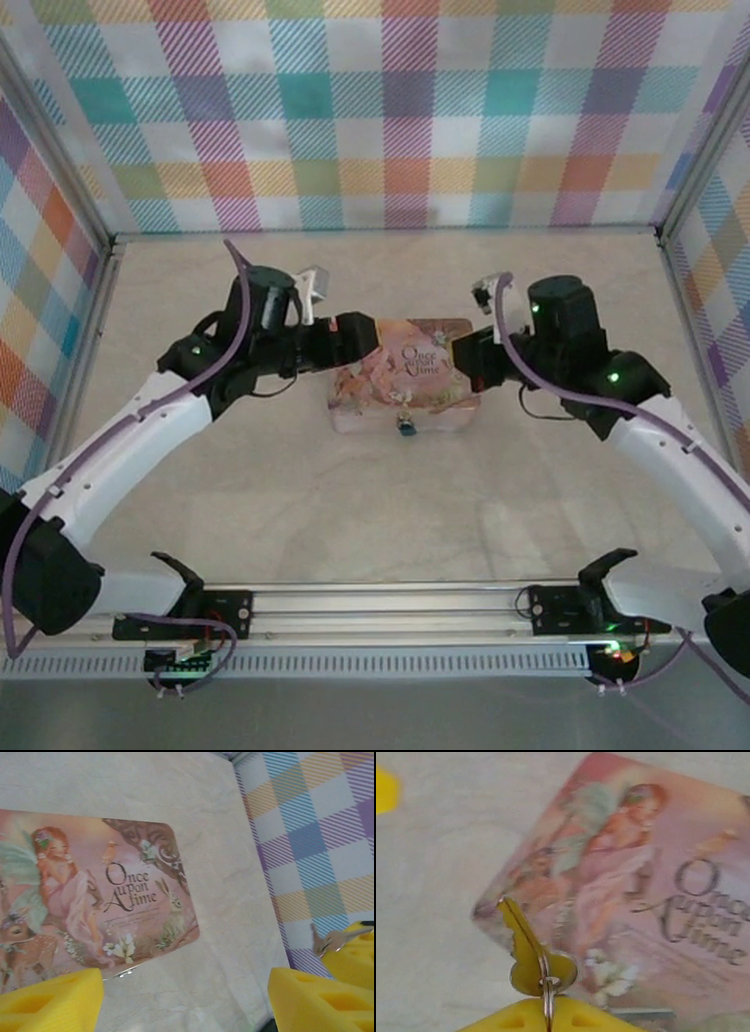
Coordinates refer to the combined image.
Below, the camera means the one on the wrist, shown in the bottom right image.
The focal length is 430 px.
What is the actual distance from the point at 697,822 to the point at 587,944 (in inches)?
4.49

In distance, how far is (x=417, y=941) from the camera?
44.8cm

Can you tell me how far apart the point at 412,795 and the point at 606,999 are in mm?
399

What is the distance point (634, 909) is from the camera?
295 millimetres

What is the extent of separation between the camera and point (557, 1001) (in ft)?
0.290

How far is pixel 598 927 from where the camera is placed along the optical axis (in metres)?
0.297

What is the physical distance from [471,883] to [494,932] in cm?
14.9

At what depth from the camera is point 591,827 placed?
330mm

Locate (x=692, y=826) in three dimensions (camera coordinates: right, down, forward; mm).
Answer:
(90, -46, 304)

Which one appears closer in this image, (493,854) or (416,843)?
(493,854)

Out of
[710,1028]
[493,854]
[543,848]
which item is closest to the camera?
[710,1028]

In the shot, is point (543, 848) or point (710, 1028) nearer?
point (710, 1028)

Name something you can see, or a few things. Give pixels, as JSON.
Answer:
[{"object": "key", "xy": [523, 945]}]

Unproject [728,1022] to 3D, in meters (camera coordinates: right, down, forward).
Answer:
(0.091, 0.072, 0.249)

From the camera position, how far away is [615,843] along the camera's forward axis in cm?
31.8

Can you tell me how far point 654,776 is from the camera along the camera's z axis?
33.0cm

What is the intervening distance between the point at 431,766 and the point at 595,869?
347 millimetres

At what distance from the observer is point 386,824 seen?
21.32 inches
